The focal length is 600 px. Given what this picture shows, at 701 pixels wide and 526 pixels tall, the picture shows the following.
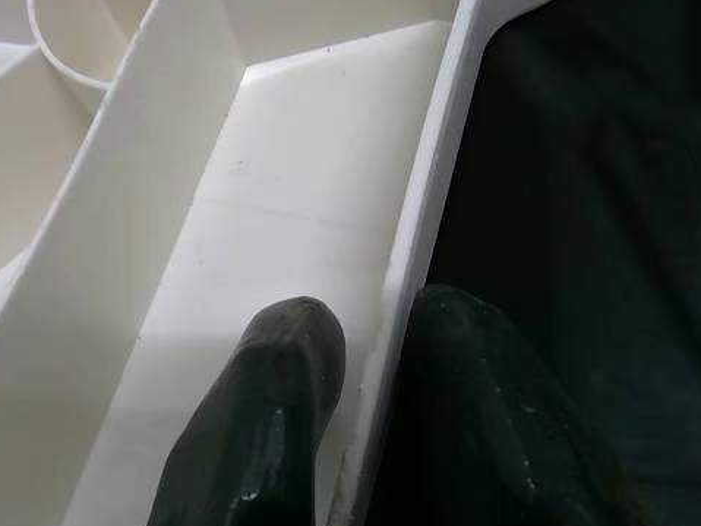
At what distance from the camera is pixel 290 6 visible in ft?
0.549

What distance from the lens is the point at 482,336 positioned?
0.238 feet

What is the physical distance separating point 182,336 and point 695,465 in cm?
11.0

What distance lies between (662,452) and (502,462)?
0.187 feet

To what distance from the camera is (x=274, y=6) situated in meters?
0.168

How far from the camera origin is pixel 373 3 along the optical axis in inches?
6.49

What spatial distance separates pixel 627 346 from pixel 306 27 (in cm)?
12.2

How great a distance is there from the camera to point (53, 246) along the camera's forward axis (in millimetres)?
112

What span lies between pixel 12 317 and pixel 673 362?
120 mm

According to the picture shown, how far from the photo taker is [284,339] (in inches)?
2.85

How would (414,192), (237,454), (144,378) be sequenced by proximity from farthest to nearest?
(144,378)
(414,192)
(237,454)

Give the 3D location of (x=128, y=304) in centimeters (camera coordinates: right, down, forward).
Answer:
(-5.4, 1.0, 13.9)

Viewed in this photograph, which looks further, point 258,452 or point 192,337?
point 192,337

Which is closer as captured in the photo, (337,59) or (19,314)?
(19,314)

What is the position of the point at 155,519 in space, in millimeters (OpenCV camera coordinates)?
(-21, 28, 62)

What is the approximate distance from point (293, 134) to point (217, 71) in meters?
0.029

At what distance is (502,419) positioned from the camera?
2.50 inches

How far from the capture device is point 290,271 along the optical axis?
144 millimetres

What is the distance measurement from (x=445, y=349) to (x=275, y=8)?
0.426 ft

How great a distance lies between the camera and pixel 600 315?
116 millimetres

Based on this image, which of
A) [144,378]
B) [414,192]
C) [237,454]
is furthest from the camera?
[144,378]

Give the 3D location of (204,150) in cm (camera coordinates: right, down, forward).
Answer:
(-4.1, -3.1, 16.3)
